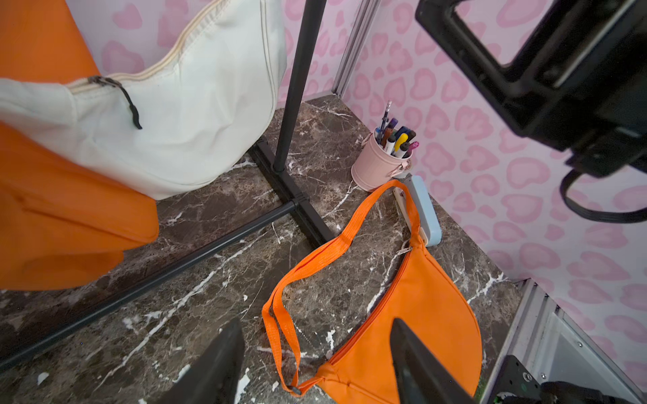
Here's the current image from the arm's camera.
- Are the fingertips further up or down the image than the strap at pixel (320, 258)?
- In the image, the fingertips appear further down.
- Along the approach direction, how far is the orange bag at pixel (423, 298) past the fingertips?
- Estimated 23.0 centimeters.
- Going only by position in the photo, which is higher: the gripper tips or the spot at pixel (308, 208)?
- The spot at pixel (308, 208) is higher in the photo.
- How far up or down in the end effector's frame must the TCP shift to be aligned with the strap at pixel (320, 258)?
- The up/down offset of the strap at pixel (320, 258) from the tool axis, in the gripper's own frame, is 16.6 centimeters down.
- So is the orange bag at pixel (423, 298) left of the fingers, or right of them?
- Right!
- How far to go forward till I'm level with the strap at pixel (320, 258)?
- Looks like 23.9 centimeters.
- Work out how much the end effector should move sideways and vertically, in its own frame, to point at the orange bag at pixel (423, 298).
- You'd move 19.4 centimeters to the right and 24.5 centimeters down.
